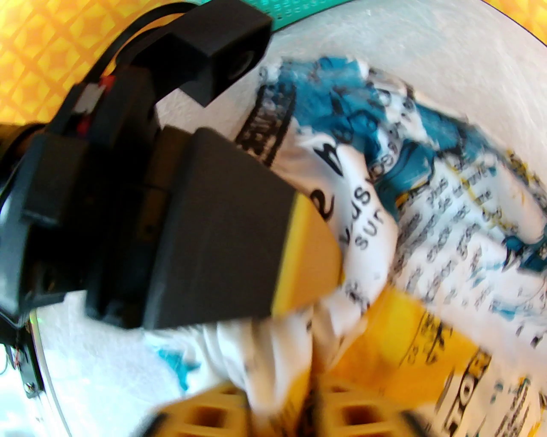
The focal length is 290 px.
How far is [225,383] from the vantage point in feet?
0.27

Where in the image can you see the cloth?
(427,205)

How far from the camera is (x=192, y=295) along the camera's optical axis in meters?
0.07

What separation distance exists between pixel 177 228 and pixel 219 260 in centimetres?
1.3

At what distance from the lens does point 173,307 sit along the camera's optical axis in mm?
66

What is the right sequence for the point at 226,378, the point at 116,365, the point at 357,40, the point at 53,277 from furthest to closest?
1. the point at 357,40
2. the point at 116,365
3. the point at 226,378
4. the point at 53,277

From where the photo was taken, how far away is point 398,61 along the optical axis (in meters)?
0.20

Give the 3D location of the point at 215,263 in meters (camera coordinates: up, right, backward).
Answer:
(-0.008, -0.015, -0.071)

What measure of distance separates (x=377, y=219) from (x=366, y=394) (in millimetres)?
68

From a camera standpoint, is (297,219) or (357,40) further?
(357,40)

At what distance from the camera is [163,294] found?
65mm

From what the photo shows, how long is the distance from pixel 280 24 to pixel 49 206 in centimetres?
28.4

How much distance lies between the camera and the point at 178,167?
0.252ft

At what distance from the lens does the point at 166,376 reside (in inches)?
6.51

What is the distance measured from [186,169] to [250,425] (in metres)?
0.07

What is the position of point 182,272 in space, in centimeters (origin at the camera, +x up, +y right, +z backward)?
(-1.0, -2.3, -6.8)

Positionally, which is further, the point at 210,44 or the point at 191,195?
the point at 210,44

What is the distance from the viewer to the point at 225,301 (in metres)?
0.07
